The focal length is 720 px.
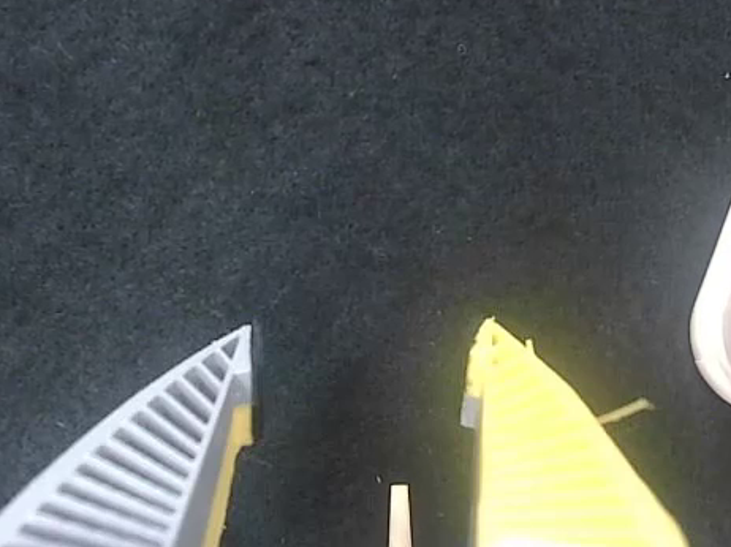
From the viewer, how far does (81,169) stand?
0.17m

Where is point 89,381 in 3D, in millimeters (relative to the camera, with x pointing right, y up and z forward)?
(-61, -24, 157)

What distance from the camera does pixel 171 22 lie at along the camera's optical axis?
180 millimetres

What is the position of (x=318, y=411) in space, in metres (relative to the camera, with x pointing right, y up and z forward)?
(-0.011, -0.032, 0.167)

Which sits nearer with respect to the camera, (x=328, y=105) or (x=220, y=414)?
(x=220, y=414)

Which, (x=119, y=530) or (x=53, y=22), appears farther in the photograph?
(x=53, y=22)

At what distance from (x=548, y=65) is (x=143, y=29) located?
110mm

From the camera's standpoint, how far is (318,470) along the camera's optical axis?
165 millimetres

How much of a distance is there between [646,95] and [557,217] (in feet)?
0.16

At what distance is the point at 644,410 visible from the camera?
18.5 centimetres

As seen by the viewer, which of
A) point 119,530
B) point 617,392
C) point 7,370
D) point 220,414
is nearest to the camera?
point 119,530

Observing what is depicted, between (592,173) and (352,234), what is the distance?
0.07m

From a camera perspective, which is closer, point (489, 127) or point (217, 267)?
point (217, 267)

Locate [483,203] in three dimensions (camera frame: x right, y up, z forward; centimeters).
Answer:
(3.1, 1.8, 18.8)

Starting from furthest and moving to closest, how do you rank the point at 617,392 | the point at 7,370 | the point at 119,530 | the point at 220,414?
the point at 617,392 > the point at 7,370 > the point at 220,414 > the point at 119,530

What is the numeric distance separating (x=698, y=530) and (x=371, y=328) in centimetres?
9.3

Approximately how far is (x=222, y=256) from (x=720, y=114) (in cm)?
14.7

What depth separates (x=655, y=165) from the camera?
0.659ft

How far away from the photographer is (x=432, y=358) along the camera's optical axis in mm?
176

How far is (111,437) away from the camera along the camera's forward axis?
9.2 centimetres

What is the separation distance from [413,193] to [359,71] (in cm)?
3.6

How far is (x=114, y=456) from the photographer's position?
89mm

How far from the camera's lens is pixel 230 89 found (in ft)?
0.59
